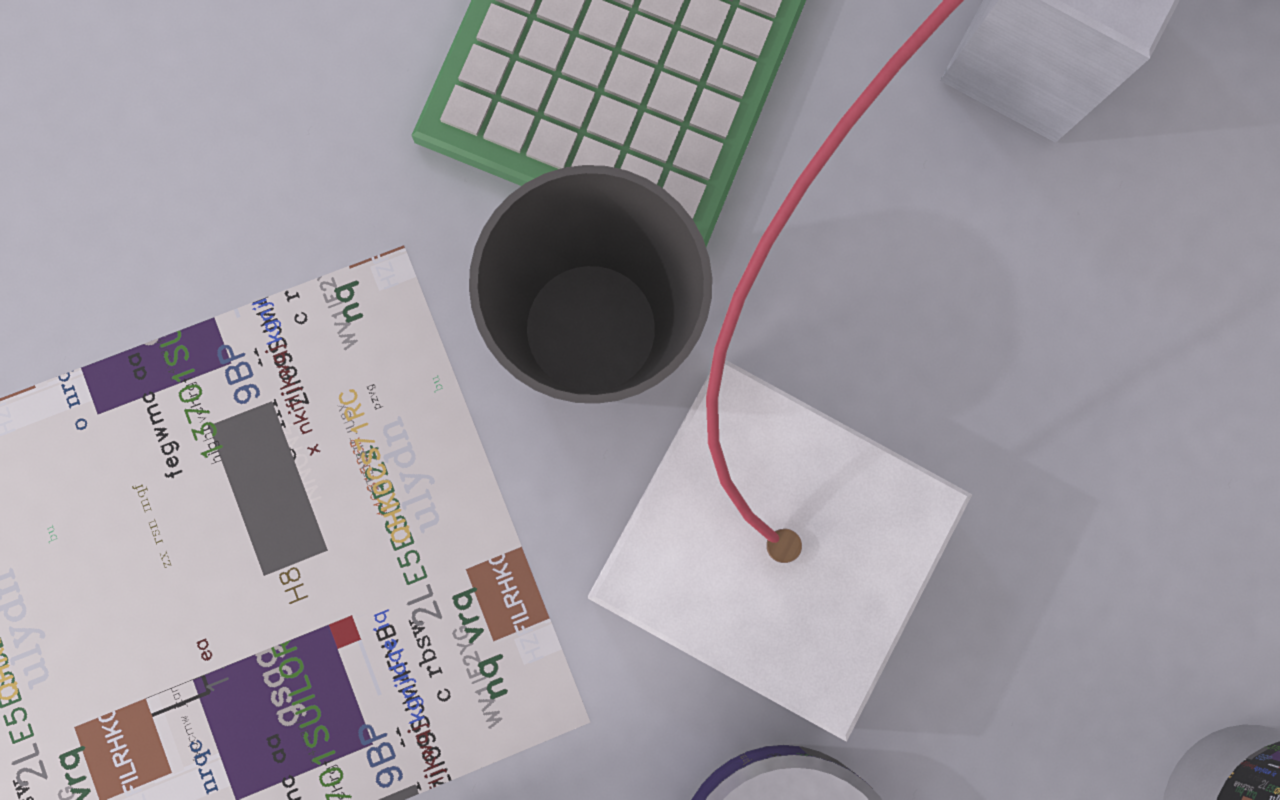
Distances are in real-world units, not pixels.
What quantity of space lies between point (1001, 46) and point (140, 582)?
0.401 metres

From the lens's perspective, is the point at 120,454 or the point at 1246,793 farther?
the point at 120,454

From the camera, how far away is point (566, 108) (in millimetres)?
520

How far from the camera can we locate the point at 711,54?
52.9 centimetres

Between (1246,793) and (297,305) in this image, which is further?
(297,305)

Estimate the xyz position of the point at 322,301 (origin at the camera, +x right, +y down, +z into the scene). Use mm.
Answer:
(-131, -41, 523)

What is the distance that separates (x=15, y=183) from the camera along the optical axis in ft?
1.721

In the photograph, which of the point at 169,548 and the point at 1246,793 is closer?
the point at 1246,793

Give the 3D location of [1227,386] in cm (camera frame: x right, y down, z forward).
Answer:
(24.8, -0.6, 53.4)

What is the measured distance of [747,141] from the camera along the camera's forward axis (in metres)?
0.526

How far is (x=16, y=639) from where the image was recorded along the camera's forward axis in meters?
0.502

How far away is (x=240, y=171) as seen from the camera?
529mm

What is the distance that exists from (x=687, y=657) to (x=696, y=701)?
1.8 centimetres

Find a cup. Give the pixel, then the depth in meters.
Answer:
[590, 284], 0.525 meters

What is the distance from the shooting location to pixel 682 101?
1.714 ft

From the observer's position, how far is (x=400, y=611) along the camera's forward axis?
509mm

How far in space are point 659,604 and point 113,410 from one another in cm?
23.7

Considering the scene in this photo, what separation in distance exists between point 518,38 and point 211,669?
28.4 cm
